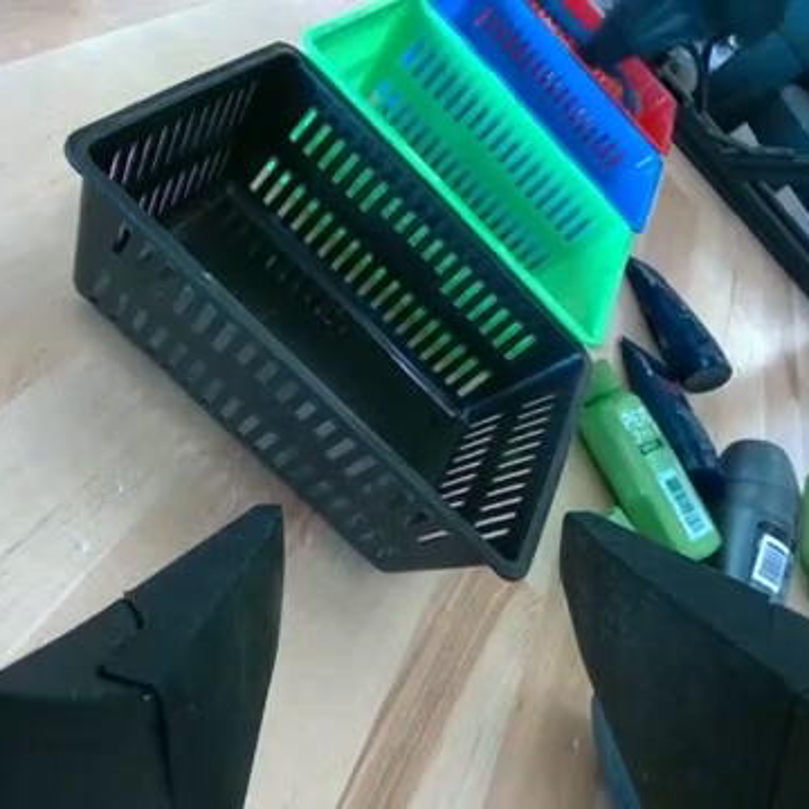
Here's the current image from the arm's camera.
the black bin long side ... 0.160 m
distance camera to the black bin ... 0.271 m
